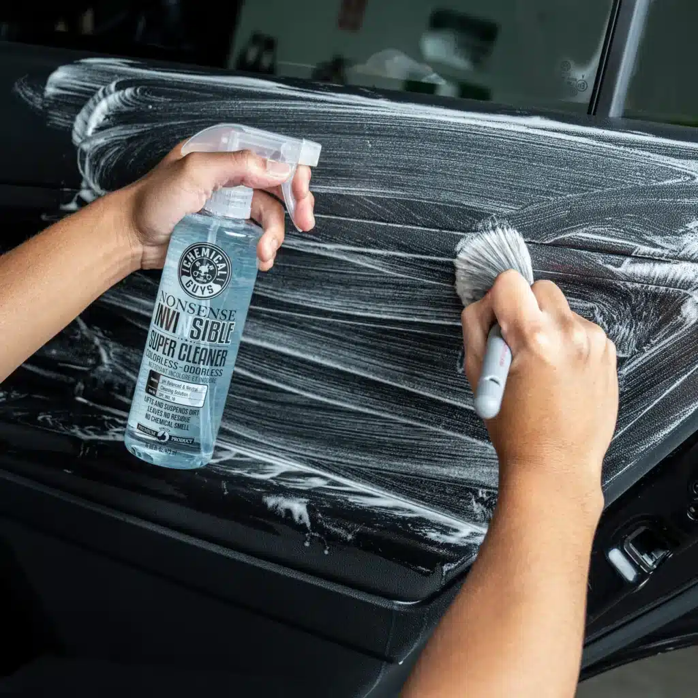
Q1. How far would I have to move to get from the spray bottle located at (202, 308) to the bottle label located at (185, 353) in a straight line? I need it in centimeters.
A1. 3.3 centimeters

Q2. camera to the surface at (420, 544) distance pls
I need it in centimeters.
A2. 79.5 centimeters

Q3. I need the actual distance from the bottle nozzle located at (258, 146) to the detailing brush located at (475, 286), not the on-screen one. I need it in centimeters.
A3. 17.0 centimeters

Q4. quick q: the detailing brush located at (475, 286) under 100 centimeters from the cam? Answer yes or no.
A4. yes

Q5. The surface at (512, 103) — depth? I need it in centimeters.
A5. 78.6 centimeters

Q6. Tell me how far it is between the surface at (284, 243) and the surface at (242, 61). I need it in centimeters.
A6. 13.3 centimeters

